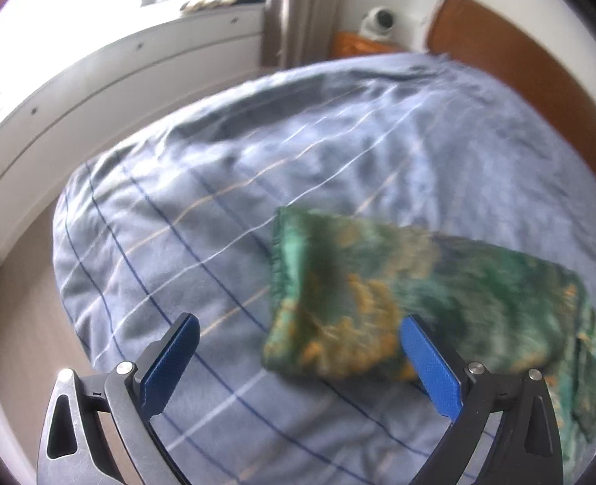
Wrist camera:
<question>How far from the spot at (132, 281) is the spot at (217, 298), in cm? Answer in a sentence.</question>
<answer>As the crow flies, the spot at (217, 298) to the spot at (132, 281) is 7.6 cm.</answer>
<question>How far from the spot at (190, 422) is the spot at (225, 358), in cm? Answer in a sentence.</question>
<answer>As the crow flies, the spot at (225, 358) to the spot at (190, 422) is 5.7 cm.</answer>
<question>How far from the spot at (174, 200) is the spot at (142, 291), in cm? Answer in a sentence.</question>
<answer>As the crow flies, the spot at (142, 291) to the spot at (174, 200) is 9.0 cm.</answer>
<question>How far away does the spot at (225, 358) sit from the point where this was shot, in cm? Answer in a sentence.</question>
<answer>From the lens, the spot at (225, 358) is about 15.3 cm away.</answer>
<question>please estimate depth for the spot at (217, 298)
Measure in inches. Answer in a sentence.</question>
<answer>The distance between the lens and the spot at (217, 298) is 6.9 in.</answer>
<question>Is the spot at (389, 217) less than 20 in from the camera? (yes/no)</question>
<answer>yes</answer>
